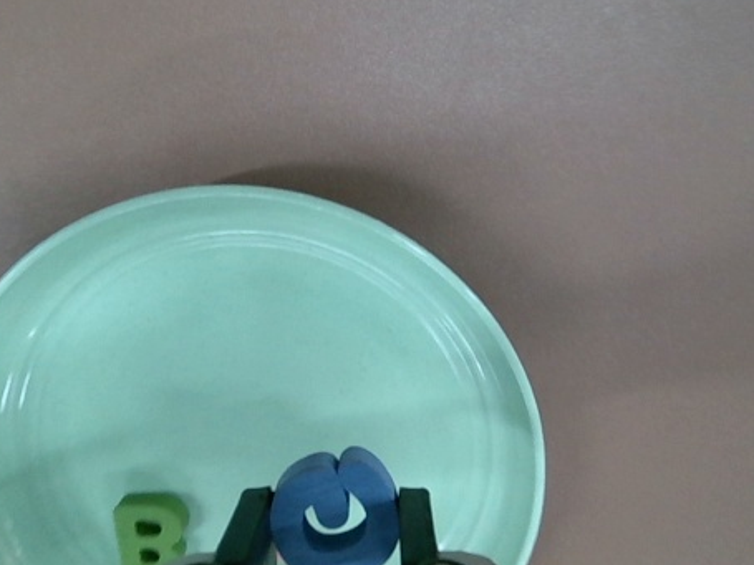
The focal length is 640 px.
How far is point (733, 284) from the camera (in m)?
0.217
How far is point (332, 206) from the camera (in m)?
0.185
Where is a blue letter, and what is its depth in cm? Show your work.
Pixel: (333, 516)
Edges: (272, 530), (396, 505)
Span in the image = √((396 − 272)² + (530 − 505)²) = 126 px
Physical span ≈ 2.9 cm
Depth = focal length × physical span ÷ span in the image = 640 × 2.9 ÷ 126 = 14.7 cm
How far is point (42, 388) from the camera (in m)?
0.221
